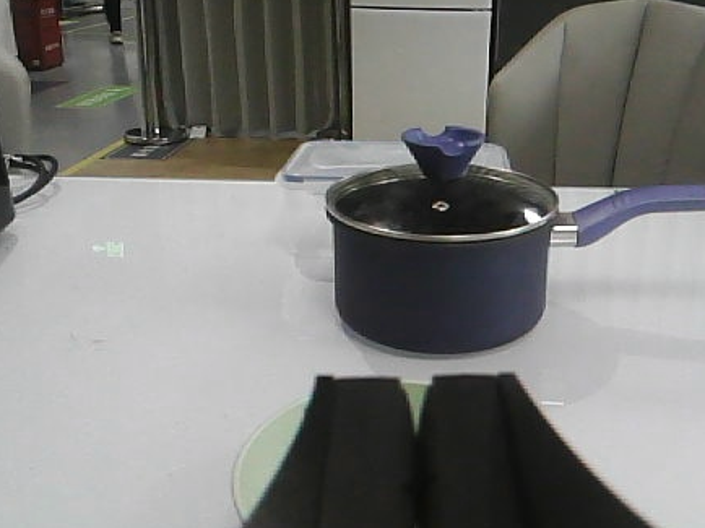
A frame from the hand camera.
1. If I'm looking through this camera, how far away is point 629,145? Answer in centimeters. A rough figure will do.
154 cm, roughly.
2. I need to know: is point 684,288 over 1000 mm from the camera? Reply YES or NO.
NO
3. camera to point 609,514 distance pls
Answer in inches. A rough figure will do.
3 in or so.
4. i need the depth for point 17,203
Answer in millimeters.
About 877 mm from the camera.
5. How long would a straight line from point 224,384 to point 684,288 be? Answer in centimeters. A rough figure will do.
approx 39 cm
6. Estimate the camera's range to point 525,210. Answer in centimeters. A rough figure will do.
Depth: 56 cm.
